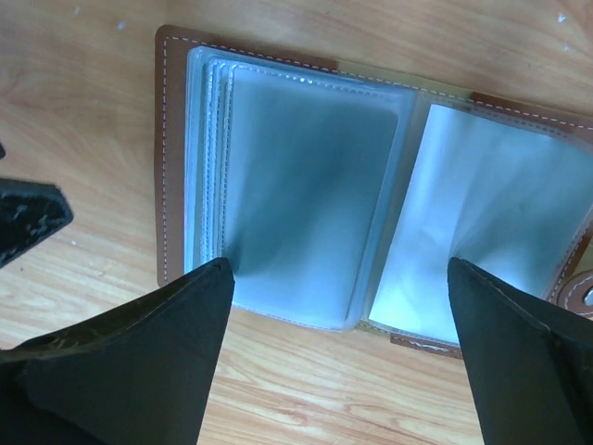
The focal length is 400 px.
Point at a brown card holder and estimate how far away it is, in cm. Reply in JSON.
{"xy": [328, 157], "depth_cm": 13.5}
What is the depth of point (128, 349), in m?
0.072
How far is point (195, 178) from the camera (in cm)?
14.6
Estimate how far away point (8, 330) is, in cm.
18.8
